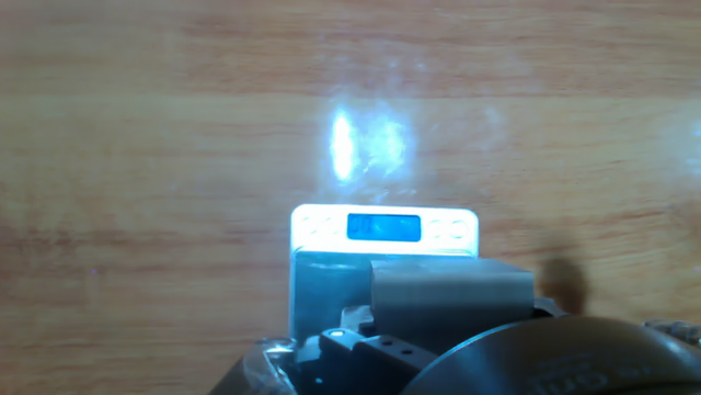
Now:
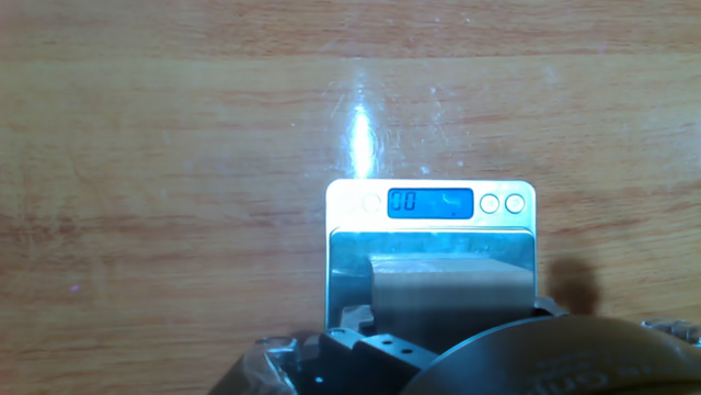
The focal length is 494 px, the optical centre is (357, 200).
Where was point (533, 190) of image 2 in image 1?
[476, 217]
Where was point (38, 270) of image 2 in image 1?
[39, 277]
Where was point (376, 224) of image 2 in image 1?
[335, 244]
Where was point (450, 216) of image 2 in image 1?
[401, 239]
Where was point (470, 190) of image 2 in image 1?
[418, 217]
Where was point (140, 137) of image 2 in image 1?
[130, 162]
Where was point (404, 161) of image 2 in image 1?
[362, 189]
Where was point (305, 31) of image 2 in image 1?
[277, 70]
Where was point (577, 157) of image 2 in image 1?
[515, 189]
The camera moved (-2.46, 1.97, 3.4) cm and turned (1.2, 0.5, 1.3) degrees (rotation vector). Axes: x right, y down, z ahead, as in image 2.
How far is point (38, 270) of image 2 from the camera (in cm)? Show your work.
Same point in image 1: (39, 277)
Lens distortion: small
Without the rotation = (39, 277) rotated by (-1.2, -0.5, -1.3) degrees = (34, 295)
Parallax in y = 295 − 270 = 25 px
Pixels from centre = 295 − 200 = 95 px
Depth = (focal length × move down − pixels from centre × move ahead) / parallax = (494 × 1.97 − 95 × 3.4) / 25 = (973.18 − 323) / 25 = 650.18 / 25 = 26.0 cm
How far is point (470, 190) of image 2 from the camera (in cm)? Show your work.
Same point in image 1: (418, 217)
Lens distortion: small
Without the rotation = (418, 217) rotated by (-1.2, -0.5, -1.3) degrees = (414, 226)
Parallax in x = 414 − 470 = -56 px
Pixels from centre = 414 − 357 = 57 px
Depth = (focal length × move right − pixels from centre × move ahead) / parallax = (494 × (-2.46) − 57 × 3.4) / (-56) = (-1215.24 − 193.8) / (-56) = -1409.04 / (-56) = 25.2 cm
